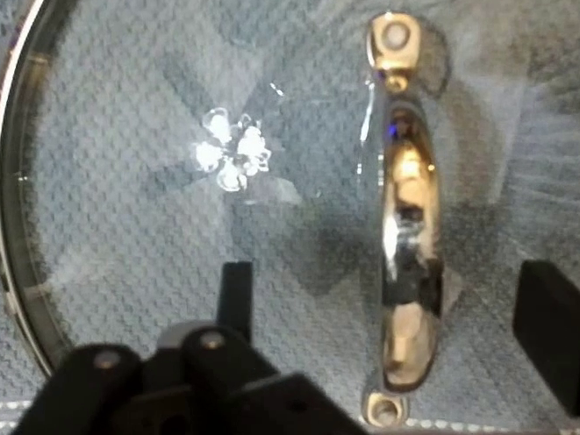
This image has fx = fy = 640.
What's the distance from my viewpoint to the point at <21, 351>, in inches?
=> 9.1in
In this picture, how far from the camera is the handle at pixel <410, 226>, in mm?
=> 179mm
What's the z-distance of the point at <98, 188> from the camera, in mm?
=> 221mm
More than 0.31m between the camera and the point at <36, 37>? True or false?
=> False
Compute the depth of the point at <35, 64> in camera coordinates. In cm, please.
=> 21.2cm
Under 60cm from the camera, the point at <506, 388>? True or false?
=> True
